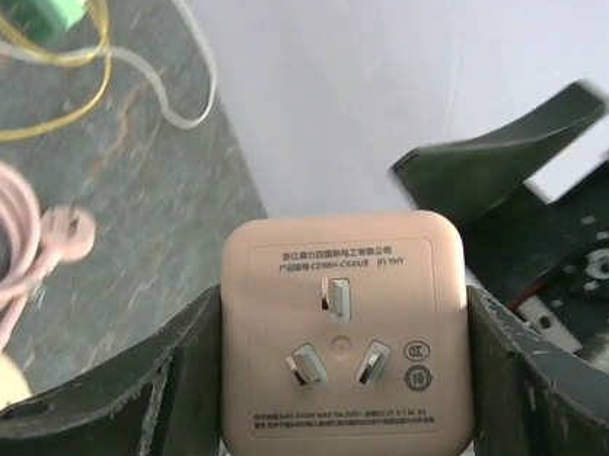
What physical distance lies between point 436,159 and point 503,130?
0.048 m

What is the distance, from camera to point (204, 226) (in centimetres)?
58.0

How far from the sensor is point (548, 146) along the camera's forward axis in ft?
0.795

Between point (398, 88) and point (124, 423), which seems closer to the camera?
point (124, 423)

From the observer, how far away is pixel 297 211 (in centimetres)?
73.9

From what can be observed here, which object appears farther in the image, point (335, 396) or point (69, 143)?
point (69, 143)

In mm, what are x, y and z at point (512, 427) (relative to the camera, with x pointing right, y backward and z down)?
(38, -101, 36)

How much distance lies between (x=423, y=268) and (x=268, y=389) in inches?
1.65

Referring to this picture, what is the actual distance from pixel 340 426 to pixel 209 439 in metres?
0.028

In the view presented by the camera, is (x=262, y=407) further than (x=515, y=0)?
No

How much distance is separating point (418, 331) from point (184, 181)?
18.65 inches

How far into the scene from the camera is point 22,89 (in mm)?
420

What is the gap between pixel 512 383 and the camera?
10.0cm

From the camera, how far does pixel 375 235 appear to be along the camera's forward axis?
5.04 inches

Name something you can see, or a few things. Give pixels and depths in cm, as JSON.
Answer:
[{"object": "plug", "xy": [347, 332], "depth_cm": 12.2}]

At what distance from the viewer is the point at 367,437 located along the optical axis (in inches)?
4.57

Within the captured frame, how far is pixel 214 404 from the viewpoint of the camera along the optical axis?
128 mm

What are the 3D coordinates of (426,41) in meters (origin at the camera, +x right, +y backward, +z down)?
(0.134, -0.619, -0.205)
